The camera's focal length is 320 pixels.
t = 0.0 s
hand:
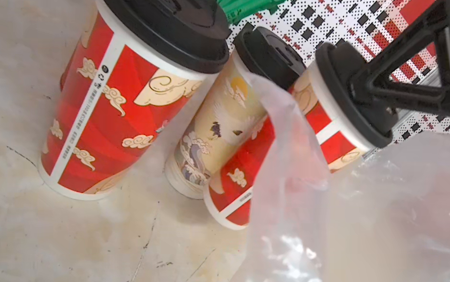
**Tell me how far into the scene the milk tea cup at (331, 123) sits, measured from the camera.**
22.4 centimeters.

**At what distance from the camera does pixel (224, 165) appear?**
35.7 centimeters.

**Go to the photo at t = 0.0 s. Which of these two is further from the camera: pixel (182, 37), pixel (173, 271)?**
Pixel (173, 271).

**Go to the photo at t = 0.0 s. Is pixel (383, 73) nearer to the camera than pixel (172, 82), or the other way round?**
Pixel (383, 73).

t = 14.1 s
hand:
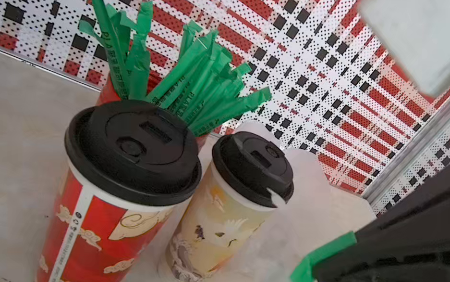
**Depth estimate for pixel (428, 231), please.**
9.4 centimeters.

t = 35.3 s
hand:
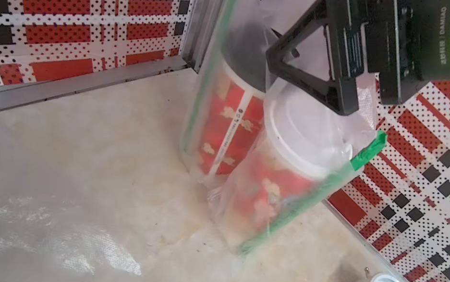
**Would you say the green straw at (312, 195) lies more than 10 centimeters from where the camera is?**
Yes.

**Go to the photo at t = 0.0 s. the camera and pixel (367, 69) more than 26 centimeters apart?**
No.

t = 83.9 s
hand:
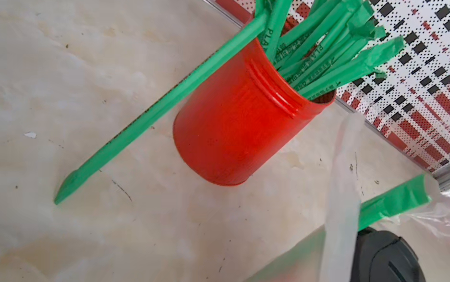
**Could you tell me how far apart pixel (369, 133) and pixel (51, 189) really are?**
57.7 centimeters.

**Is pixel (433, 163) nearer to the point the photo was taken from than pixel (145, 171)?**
No.

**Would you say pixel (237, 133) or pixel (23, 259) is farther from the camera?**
Pixel (237, 133).

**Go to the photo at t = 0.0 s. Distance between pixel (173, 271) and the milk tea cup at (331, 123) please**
19.9 centimeters.

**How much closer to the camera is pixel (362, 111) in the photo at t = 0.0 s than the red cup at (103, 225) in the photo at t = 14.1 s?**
3.3 centimeters.

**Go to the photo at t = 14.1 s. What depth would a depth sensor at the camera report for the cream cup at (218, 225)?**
32.4 centimeters.

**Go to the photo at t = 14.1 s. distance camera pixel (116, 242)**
25.9 centimeters.

